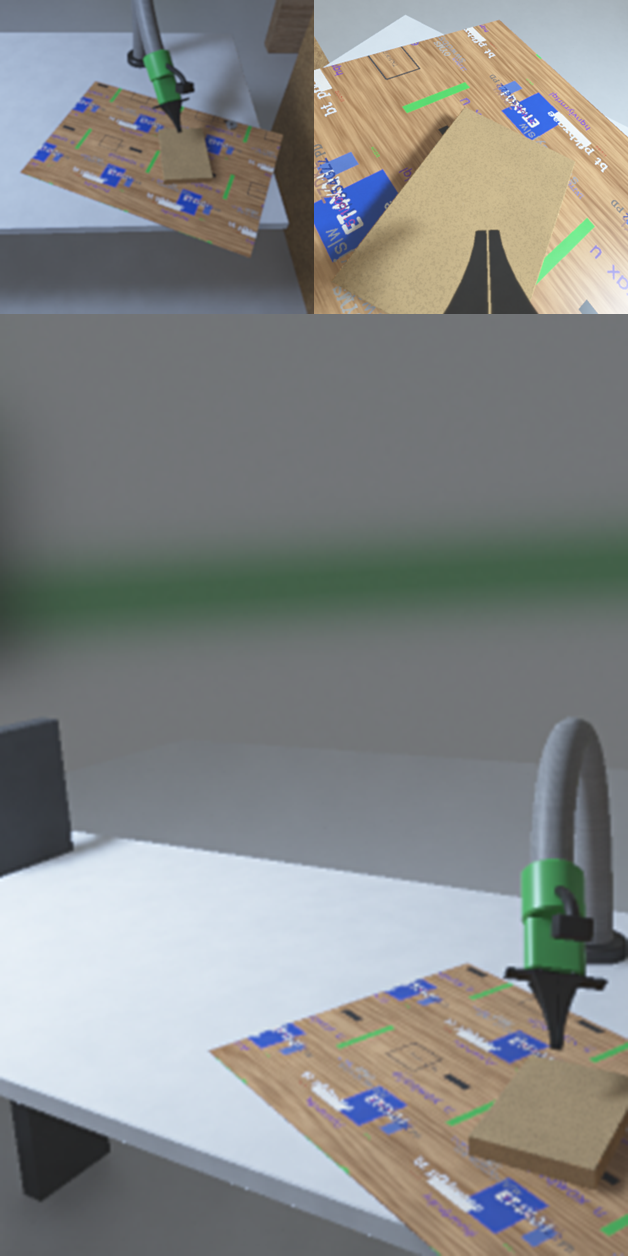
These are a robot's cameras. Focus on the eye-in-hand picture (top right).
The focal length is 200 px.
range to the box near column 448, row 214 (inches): 5.9
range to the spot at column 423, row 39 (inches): 11.6
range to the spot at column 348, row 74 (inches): 9.7
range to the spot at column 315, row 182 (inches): 7.0
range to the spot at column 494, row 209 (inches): 6.1
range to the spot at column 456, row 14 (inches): 65.9
